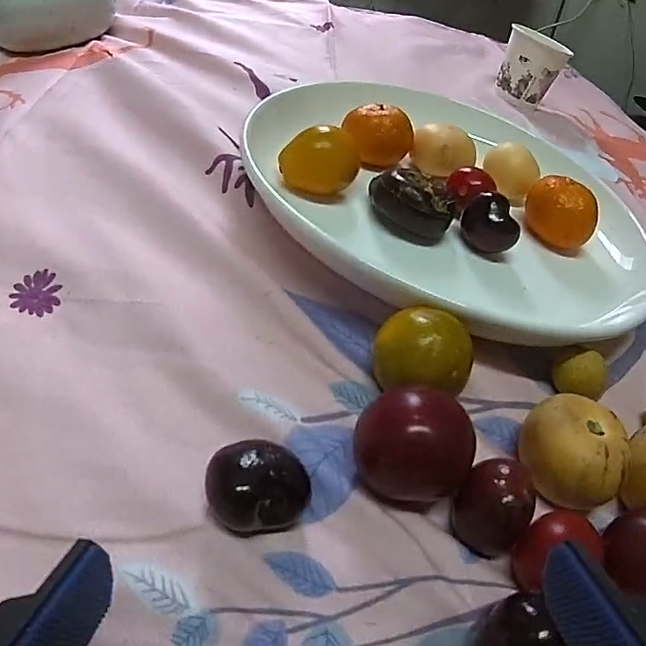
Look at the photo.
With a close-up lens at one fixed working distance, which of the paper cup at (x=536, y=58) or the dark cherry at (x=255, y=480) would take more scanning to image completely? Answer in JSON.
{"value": "the paper cup"}
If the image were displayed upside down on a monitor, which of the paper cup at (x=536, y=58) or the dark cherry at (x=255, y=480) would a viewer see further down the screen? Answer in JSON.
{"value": "the paper cup"}
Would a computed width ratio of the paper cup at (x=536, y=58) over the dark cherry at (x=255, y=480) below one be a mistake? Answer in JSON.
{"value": "yes"}
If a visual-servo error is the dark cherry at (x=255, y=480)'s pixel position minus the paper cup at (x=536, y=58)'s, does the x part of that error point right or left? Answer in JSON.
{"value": "left"}
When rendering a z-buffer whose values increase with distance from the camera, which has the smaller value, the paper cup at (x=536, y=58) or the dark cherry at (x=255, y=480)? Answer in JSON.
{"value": "the dark cherry"}
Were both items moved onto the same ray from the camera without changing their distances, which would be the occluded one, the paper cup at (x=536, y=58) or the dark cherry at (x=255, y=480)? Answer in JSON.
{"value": "the paper cup"}
